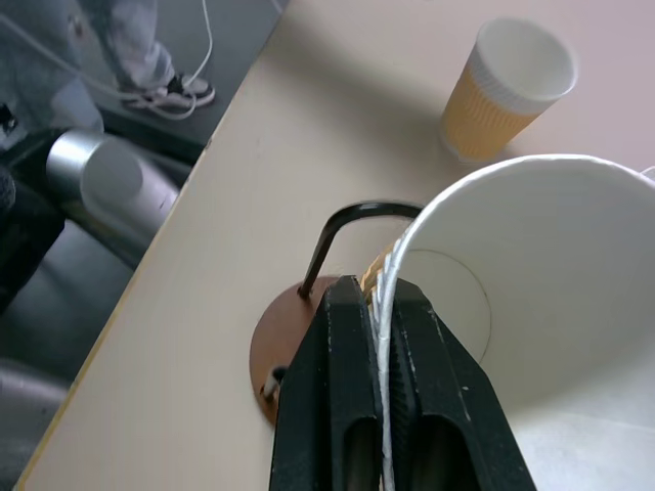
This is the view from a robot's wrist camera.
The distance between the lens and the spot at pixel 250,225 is 0.28 metres.
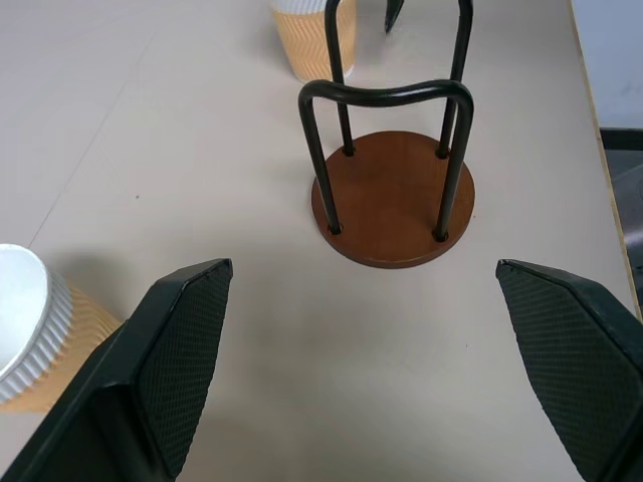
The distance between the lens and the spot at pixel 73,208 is 0.32 metres.
